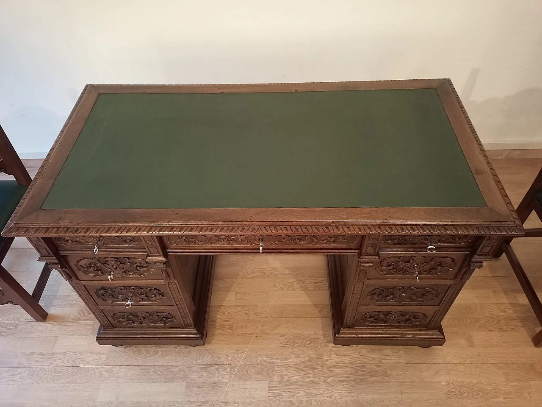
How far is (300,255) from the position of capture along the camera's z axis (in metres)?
1.79

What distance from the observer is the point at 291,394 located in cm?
138

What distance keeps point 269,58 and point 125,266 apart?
1108mm

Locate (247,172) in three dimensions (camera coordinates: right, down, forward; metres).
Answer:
(-0.07, -0.09, 1.09)

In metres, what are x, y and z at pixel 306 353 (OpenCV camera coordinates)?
(0.14, 0.60, 1.47)

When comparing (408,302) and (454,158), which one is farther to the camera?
(408,302)

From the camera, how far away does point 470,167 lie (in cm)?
107

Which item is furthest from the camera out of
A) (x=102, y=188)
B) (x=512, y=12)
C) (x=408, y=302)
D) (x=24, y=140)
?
(x=24, y=140)

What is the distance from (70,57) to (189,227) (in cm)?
125

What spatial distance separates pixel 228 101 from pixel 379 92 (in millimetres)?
541

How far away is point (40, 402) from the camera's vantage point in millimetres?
1381

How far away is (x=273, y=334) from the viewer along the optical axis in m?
1.53

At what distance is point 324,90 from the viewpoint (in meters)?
1.33

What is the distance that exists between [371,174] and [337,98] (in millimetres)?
377

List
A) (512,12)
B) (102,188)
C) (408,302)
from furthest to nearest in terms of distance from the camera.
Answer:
1. (512,12)
2. (408,302)
3. (102,188)

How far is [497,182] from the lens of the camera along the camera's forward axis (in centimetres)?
102

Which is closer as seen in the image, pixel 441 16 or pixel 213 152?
pixel 213 152

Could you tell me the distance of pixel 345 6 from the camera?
4.95 feet

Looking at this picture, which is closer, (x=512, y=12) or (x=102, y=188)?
(x=102, y=188)

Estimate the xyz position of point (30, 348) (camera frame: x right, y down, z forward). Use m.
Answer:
(-0.99, 0.59, 1.51)

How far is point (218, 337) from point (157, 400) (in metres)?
0.31

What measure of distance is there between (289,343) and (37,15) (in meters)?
1.72

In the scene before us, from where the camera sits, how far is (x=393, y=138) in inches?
46.0
